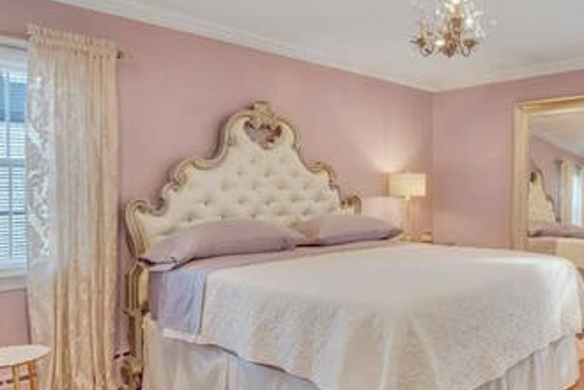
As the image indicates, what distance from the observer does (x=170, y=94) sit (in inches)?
149

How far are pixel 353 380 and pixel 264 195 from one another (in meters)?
2.28

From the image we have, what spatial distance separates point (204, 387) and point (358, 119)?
2871mm

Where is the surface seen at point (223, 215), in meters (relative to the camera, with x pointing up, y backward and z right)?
(-0.15, -3.90, -0.47)

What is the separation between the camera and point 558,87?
14.7 feet

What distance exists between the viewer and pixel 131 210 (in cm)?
352

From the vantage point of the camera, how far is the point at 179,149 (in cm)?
383

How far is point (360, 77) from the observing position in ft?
16.2

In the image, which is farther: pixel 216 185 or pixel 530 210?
pixel 530 210

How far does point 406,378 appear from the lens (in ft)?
6.35

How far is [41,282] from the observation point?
325 centimetres

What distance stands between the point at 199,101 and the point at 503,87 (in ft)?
10.0

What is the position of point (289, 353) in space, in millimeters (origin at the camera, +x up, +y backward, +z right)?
(-702, -2313, 5)

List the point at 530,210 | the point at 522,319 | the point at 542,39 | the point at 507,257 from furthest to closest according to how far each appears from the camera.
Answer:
the point at 530,210 → the point at 542,39 → the point at 507,257 → the point at 522,319

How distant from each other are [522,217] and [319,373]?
11.4 feet

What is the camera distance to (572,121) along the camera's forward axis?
440 cm

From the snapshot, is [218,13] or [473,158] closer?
[218,13]

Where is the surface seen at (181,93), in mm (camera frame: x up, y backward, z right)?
(730, -3824, -752)

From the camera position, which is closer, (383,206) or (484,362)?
(484,362)

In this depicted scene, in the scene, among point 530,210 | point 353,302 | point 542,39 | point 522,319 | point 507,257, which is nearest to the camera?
point 353,302

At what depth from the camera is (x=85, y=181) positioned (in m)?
3.32

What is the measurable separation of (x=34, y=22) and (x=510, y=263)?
3145 mm

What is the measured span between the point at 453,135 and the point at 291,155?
85.8 inches
